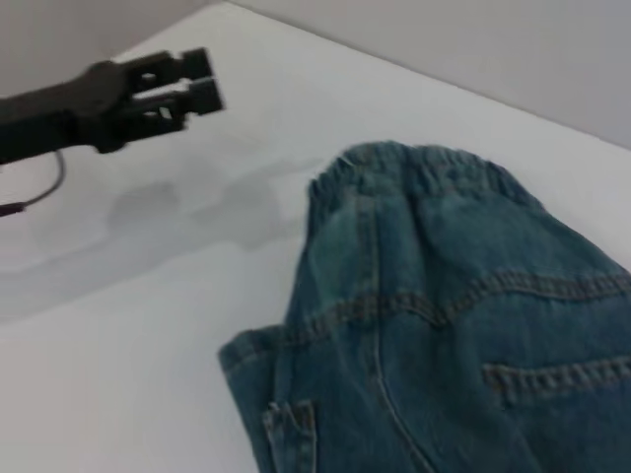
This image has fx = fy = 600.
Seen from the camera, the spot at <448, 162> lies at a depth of 42.7 cm.
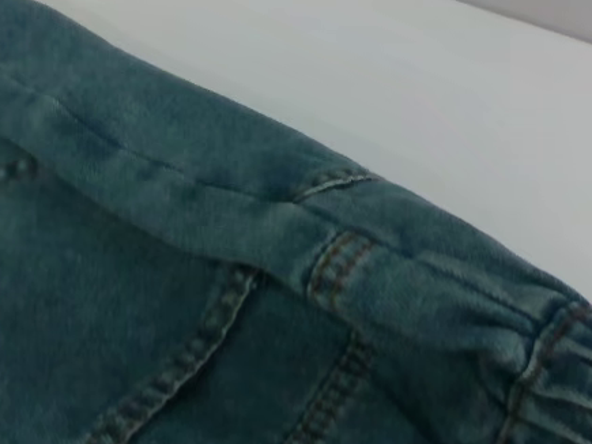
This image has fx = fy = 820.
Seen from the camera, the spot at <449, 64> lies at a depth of 34.0 cm.
